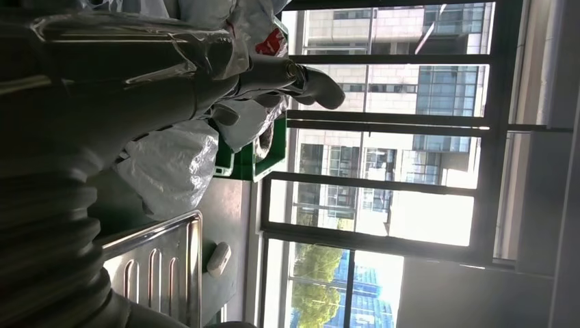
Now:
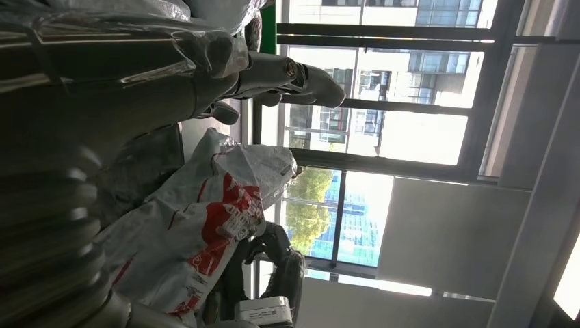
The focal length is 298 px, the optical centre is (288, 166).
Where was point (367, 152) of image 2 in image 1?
[377, 229]
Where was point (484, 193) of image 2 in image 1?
[502, 278]
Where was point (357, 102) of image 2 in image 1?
[364, 181]
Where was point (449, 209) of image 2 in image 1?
[466, 294]
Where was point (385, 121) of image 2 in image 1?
[393, 198]
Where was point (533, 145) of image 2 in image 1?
[545, 227]
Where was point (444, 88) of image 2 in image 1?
[450, 166]
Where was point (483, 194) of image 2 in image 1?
[501, 279]
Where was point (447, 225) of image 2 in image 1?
[466, 312]
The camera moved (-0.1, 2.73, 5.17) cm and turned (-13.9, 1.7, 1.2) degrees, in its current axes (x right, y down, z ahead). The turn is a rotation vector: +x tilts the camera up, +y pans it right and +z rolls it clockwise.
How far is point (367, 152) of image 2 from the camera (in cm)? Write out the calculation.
Same point in image 1: (377, 229)
Lens distortion: small
Without the rotation = (377, 229) rotated by (13.9, -1.7, -1.2) degrees = (366, 154)
Shift in y = 154 - 152 = 2 px, too small to triangulate
Depth by eye ≈ 225.4 cm
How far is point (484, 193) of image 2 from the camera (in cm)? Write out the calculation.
Same point in image 1: (502, 278)
Lens distortion: small
Without the rotation = (502, 278) rotated by (13.9, -1.7, -1.2) degrees = (479, 196)
Shift in x = 479 - 484 = -5 px, too small to triangulate
Depth by eye ≈ 209.4 cm
